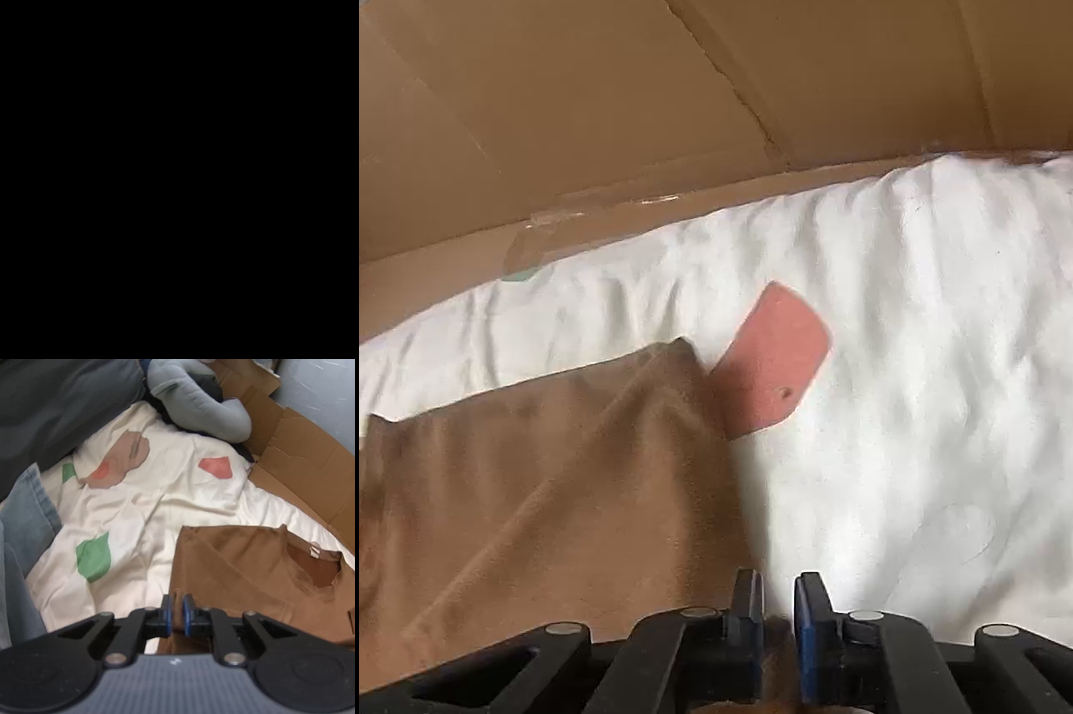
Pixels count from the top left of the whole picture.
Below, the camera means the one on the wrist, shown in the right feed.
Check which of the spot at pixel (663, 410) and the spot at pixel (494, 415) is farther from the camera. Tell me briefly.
The more distant is the spot at pixel (494, 415).

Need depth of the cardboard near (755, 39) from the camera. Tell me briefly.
Estimated at 27.4 cm.

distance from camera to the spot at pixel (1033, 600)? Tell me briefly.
I'd say 17.2 cm.

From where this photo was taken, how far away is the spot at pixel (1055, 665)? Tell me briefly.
It's 6.7 cm away.

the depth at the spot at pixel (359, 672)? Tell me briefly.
That's 27.6 cm.

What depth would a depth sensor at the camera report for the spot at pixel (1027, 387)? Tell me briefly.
It's 20.8 cm away.

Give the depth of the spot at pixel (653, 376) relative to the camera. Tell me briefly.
Roughly 26.7 cm from the viewpoint.

